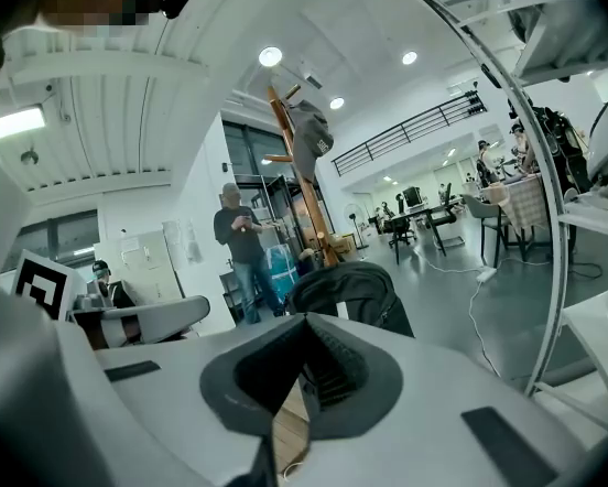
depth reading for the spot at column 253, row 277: 5.5 ft
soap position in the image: not in this picture
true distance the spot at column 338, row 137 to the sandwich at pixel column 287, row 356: no sandwich visible
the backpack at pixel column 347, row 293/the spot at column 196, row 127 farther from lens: the spot at column 196, row 127
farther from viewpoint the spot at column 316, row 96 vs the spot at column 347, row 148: the spot at column 347, row 148
